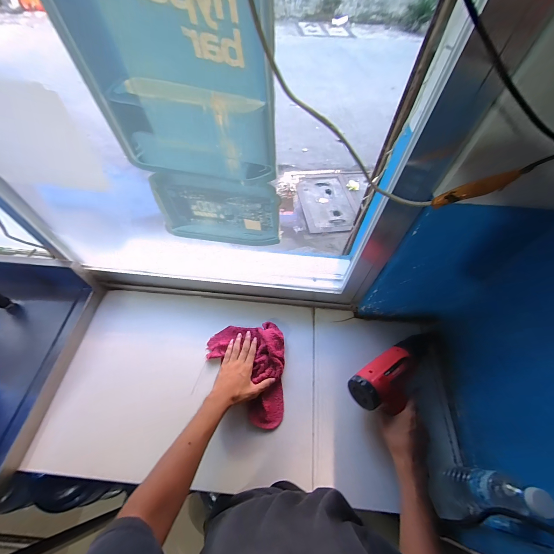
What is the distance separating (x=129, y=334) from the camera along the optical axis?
70.1cm

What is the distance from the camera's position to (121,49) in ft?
0.959

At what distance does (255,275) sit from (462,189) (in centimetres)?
62.3

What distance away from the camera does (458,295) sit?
1.881 ft

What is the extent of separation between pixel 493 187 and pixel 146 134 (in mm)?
456

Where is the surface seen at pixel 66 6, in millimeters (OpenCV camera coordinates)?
(-211, -271, 264)

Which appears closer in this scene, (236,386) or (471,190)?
(471,190)

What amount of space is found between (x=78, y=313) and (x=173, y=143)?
527 millimetres

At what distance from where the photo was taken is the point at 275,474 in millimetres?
506

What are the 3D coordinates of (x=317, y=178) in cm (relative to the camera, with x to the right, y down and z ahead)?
(38.6, -95.4, 254.6)

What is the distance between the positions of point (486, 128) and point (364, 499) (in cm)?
60.3

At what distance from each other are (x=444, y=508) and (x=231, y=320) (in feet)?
1.965

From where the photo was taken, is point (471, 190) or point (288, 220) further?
point (288, 220)

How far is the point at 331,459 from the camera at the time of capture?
0.518 metres

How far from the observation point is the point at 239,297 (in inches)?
30.42

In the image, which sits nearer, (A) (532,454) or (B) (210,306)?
(A) (532,454)

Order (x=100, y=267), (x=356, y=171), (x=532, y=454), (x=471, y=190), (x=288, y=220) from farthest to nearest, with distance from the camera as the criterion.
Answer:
(x=356, y=171)
(x=288, y=220)
(x=100, y=267)
(x=532, y=454)
(x=471, y=190)

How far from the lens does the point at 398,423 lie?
19.87 inches

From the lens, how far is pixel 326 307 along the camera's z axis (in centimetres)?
71.8

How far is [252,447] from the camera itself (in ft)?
1.734

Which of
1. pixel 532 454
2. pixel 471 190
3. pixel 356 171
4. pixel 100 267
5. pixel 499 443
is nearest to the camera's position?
pixel 471 190

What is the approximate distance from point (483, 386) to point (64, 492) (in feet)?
4.234

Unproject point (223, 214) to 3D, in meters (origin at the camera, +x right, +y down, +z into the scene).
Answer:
(-0.101, -0.117, 0.487)
